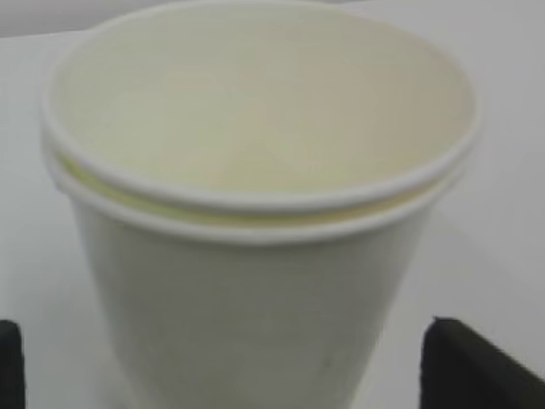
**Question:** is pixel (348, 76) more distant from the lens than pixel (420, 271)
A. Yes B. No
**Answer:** B

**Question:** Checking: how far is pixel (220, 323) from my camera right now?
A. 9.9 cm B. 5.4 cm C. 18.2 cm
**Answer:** A

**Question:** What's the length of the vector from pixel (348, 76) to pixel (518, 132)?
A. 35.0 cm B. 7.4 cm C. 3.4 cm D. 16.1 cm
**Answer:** D

